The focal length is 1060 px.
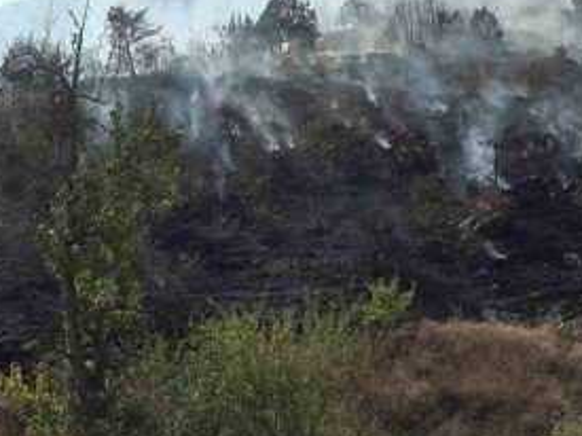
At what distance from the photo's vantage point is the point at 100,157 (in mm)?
13014

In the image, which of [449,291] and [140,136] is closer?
[140,136]

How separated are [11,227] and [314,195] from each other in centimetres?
1021

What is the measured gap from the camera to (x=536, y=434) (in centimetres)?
1889

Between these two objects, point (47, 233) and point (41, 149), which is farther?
point (41, 149)

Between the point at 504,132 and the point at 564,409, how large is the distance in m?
22.2

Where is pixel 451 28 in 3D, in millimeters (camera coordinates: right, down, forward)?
(8815, -10375, 57096)

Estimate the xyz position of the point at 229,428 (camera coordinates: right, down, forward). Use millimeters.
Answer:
(-718, 2469, 12687)

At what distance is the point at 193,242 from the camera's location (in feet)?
103

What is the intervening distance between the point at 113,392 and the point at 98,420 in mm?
356

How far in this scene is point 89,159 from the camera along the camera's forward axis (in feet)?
41.8

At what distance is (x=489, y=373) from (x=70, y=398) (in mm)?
11294

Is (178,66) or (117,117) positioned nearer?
(117,117)

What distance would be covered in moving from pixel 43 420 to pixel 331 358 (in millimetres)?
3589

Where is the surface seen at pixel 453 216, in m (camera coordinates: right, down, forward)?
(5.12, -0.05, 33.09)

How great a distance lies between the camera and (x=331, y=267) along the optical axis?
95.6 ft

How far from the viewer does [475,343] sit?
22769 millimetres

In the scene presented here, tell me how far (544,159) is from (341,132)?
7.44 m

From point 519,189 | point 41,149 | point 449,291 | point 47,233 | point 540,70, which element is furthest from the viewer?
point 540,70

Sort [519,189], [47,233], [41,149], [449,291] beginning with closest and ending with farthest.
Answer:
[47,233] → [41,149] → [449,291] → [519,189]

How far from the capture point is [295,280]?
28.3 m

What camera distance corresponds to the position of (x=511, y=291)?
28.4 meters

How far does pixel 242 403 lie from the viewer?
12.8m
